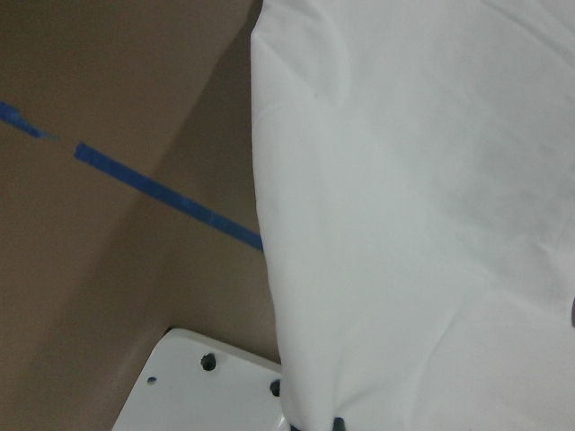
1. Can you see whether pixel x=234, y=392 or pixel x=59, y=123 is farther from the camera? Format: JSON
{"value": "pixel x=234, y=392"}
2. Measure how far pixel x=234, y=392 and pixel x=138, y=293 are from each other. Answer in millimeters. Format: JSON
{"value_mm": 109}
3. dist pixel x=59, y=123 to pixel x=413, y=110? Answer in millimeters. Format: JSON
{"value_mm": 239}
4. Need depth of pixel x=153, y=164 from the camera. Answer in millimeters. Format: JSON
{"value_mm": 282}
